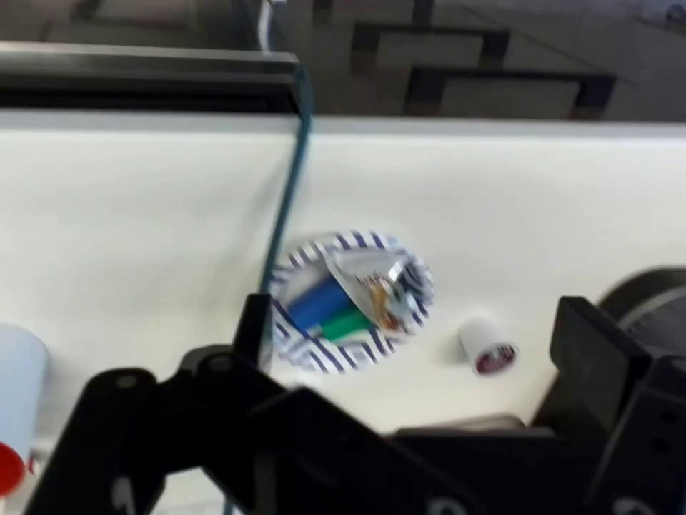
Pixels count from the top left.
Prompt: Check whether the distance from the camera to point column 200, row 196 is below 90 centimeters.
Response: Yep

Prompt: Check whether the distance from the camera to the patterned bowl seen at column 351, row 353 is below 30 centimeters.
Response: Nope

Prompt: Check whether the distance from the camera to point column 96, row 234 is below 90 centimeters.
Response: Yep

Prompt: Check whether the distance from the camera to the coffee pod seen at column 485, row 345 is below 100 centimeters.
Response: Yep

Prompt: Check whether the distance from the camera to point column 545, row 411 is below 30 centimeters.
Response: Nope

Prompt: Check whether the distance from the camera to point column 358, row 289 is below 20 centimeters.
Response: Nope

